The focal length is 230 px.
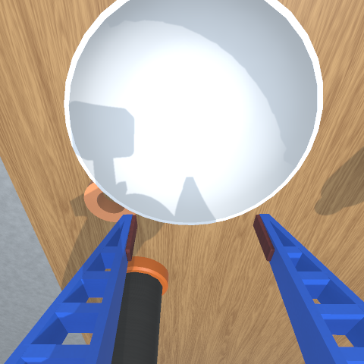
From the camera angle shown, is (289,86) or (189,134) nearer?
(289,86)

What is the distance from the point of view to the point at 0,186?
1300 millimetres

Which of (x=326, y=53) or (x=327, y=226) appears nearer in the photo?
(x=326, y=53)

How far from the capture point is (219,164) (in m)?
0.22

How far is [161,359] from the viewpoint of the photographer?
56.1 centimetres

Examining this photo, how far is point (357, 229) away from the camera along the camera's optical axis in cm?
29.1

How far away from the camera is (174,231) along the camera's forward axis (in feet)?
0.98

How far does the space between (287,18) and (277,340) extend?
0.56 meters

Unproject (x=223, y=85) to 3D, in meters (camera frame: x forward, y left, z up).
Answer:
(0.191, -0.034, 0.080)

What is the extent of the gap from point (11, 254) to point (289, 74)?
7.049 feet

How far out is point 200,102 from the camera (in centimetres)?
19.9

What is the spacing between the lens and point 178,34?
160 mm

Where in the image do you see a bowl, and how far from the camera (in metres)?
(193, 106), 0.201 metres

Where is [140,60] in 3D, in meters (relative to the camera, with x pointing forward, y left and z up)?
(0.170, 0.032, 0.092)

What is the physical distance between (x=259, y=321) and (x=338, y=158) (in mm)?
345

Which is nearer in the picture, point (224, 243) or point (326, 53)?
point (326, 53)

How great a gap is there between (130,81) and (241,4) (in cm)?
9.3

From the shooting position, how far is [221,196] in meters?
0.21
